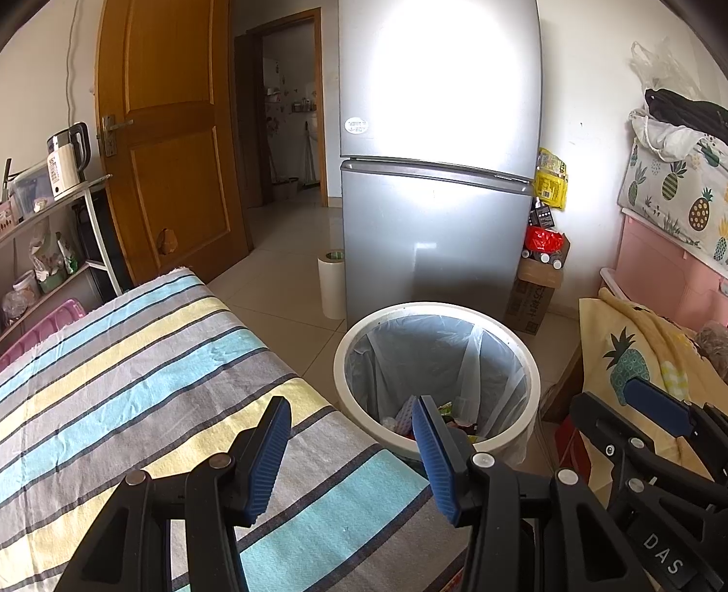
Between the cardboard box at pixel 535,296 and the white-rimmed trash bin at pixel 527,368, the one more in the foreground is the white-rimmed trash bin.
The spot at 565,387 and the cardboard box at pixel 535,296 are 0.451 m apart.
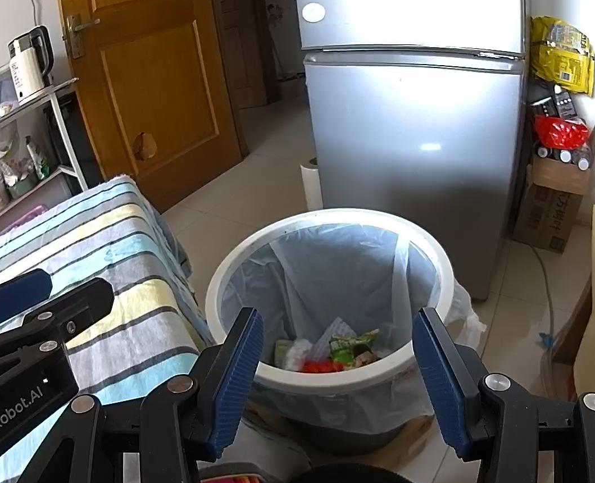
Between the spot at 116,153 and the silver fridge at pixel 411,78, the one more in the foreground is the silver fridge at pixel 411,78.
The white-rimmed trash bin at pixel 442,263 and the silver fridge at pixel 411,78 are 0.442 m apart.
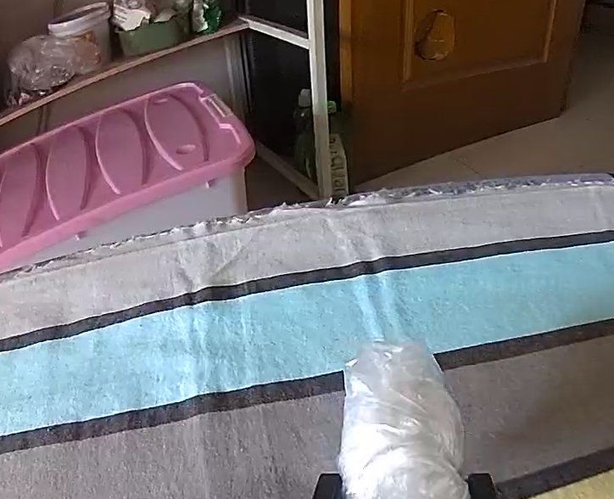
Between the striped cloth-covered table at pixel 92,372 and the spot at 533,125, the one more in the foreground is the striped cloth-covered table at pixel 92,372.
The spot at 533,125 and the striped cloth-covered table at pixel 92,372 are 1.509 m apart.
